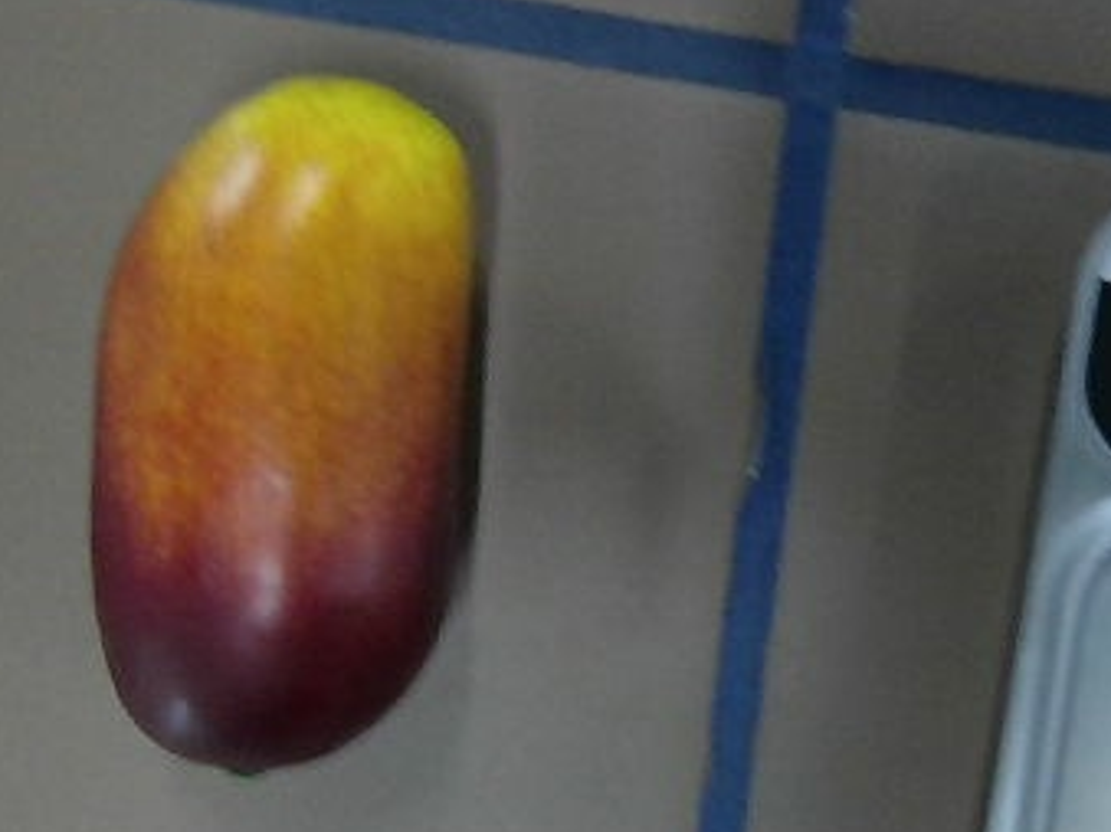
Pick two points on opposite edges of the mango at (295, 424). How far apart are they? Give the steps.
Physical size ≈ 6.3 cm
Opposite edges: (95, 415), (468, 432)
Size in the image = √((468 - 95)² + (432 - 415)²) = 373 px
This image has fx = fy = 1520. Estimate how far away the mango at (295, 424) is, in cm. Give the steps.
Distance from the camera = focal length · physical size / size in the image = 1520 · 6.3 / 373 = 25.7 cm
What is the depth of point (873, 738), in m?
0.314
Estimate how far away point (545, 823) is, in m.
0.315
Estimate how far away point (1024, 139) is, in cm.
29.4
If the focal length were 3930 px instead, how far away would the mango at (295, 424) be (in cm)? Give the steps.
Distance from the camera = focal length · physical size / size in the image = 3930 · 6.3 / 373 = 66.4 cm
